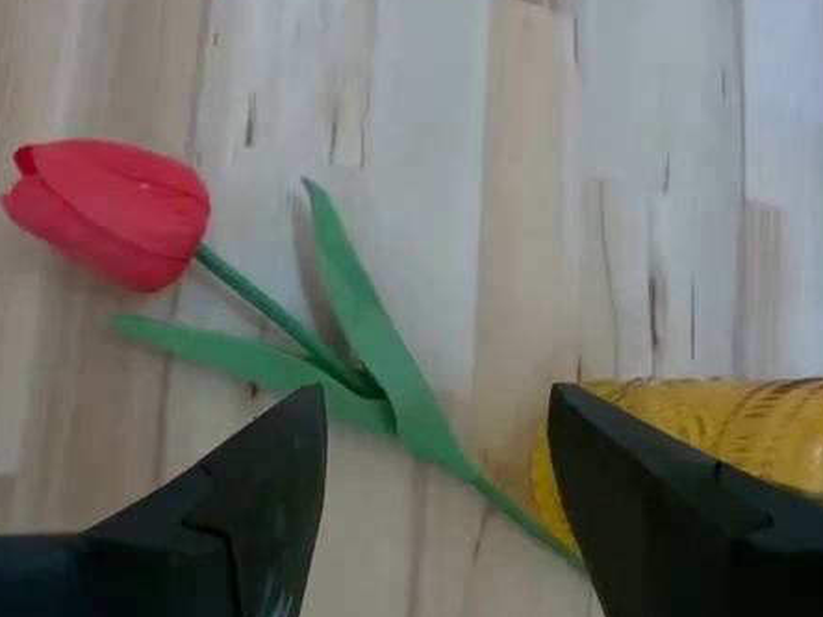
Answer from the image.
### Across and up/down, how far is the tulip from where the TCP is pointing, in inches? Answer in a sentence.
Depth aside, aligning with the tulip needs a move of 2.9 inches left and 1.1 inches up.

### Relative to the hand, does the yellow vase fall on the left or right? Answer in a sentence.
To bring the tool in line with the yellow vase, nudge it right.

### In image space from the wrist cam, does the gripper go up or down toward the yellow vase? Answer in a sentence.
In my own camera frame, to point at the yellow vase I have to go down.

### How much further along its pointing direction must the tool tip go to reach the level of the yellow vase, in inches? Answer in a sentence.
In the pointing direction, the distance still to close between the jaws and the yellow vase is 1.0 inches.

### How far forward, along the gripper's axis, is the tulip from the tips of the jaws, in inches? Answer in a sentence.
The gripper's remaining advance to be level with the tulip is 1.6 inches.

